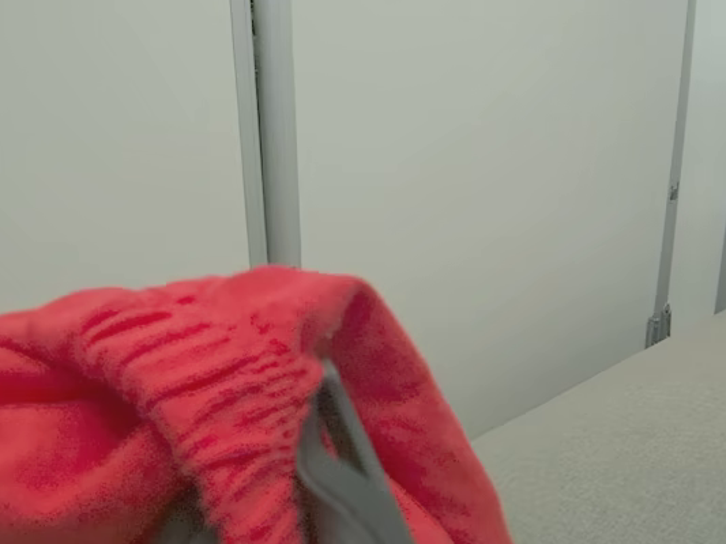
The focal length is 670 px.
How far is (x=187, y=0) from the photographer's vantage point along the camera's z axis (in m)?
0.637

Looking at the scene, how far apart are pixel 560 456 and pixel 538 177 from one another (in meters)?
0.605

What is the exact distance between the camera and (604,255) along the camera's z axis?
1332 mm

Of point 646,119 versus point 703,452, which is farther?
point 646,119

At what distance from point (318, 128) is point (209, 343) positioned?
713mm

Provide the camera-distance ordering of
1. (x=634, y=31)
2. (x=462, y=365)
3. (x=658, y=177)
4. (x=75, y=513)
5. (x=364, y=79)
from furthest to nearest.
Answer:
1. (x=658, y=177)
2. (x=634, y=31)
3. (x=462, y=365)
4. (x=364, y=79)
5. (x=75, y=513)

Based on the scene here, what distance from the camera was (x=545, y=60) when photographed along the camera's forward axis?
1069mm

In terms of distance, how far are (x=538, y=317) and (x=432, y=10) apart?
57.4cm

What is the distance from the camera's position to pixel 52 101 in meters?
0.556

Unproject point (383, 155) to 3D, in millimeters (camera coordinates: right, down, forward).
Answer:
(25, -145, 858)

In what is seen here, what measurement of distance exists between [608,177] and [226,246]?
0.834 m

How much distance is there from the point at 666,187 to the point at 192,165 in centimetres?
114.1

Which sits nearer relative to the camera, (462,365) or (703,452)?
(703,452)

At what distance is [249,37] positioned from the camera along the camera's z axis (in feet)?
2.276

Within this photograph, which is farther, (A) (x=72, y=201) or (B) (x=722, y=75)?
(B) (x=722, y=75)

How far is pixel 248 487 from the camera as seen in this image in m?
0.072

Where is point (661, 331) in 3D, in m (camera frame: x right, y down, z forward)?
(0.638, 0.130, 1.488)

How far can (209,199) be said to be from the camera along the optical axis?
68.6 centimetres

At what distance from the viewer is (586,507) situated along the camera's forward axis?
53.7 cm

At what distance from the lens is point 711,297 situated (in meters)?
1.333

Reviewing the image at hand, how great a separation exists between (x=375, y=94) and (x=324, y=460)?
2.585 feet

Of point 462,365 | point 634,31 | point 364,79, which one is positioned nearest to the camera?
point 364,79

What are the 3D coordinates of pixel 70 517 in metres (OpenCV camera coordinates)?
(-0.034, 0.028, 0.072)
